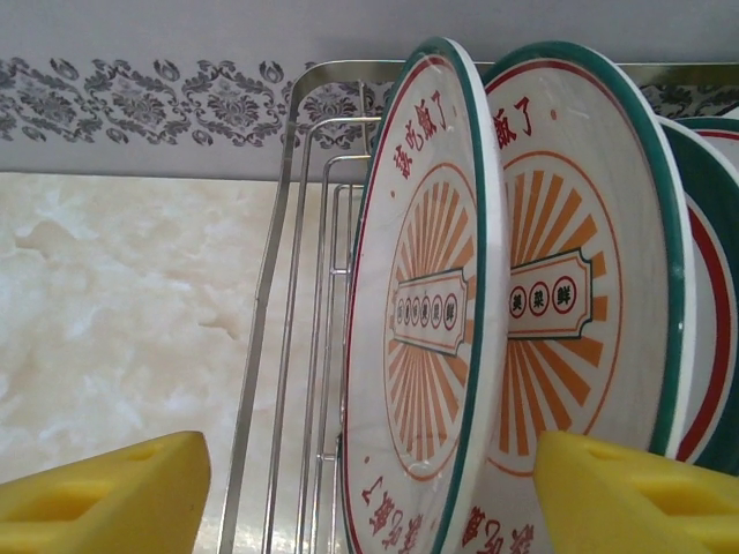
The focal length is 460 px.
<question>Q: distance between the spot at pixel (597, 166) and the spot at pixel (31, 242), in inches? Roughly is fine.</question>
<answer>14 in</answer>
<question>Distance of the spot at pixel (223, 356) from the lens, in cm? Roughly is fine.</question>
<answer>29 cm</answer>
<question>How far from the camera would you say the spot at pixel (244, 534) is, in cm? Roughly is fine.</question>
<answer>25 cm</answer>
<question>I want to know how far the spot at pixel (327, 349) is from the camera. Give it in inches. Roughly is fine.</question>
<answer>11 in</answer>
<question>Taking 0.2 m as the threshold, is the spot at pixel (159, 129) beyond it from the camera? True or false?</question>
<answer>true</answer>
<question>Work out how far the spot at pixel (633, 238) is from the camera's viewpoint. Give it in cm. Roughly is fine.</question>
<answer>11 cm</answer>
